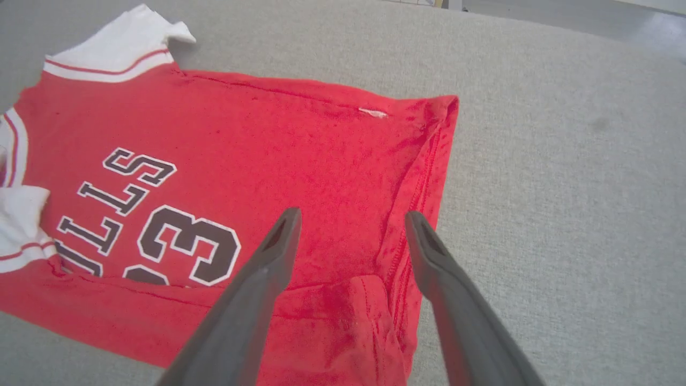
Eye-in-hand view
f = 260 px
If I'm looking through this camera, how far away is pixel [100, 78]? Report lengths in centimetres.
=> 26.9
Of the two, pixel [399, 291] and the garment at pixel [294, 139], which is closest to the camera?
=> pixel [399, 291]
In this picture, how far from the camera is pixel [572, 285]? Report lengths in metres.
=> 0.183
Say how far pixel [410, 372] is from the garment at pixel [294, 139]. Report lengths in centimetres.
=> 19.6
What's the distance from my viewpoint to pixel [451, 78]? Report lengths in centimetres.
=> 26.0
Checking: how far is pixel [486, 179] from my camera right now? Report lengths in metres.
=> 0.213
